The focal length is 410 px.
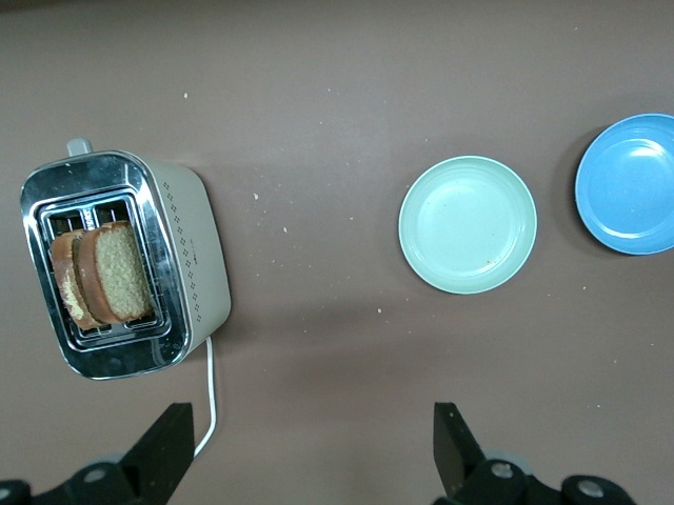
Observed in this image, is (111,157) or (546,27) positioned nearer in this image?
(111,157)

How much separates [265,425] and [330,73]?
551 millimetres

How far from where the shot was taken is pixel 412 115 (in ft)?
1.942

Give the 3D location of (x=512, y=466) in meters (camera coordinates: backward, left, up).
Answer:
(-0.104, -0.044, -0.054)

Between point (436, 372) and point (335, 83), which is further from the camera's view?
point (436, 372)

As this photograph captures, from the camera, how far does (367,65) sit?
585 millimetres

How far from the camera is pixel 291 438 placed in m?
0.654

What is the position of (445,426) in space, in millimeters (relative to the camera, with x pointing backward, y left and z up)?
(-130, -34, -54)

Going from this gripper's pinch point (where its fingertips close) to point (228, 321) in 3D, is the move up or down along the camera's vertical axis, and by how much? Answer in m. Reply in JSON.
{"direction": "down", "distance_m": 0.038}

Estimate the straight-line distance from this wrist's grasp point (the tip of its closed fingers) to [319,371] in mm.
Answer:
491

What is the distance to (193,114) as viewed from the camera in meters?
0.597

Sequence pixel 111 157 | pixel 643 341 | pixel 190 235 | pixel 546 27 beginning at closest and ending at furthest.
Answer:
pixel 111 157
pixel 190 235
pixel 546 27
pixel 643 341

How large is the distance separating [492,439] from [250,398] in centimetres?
39.2

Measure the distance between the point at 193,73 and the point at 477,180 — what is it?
44.3 cm

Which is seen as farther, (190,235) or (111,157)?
(190,235)

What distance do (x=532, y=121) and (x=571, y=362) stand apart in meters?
0.373

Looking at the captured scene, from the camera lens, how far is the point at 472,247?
60.5 centimetres

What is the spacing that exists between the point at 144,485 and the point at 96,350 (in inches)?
15.97

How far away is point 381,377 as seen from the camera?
639 millimetres

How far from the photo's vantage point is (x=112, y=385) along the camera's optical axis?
64.9 centimetres

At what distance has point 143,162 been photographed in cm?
44.3

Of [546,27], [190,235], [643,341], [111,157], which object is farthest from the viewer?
[643,341]

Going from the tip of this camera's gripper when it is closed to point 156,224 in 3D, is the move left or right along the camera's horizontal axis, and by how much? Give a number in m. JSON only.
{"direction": "left", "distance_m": 0.187}

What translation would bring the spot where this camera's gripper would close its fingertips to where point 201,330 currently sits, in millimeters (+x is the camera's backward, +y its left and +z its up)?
(-329, 158, -27)

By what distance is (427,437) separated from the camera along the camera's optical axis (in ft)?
2.131

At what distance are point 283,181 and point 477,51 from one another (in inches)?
13.22

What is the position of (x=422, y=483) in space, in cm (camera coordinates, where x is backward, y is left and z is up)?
(-65.9, -13.4, -36.9)
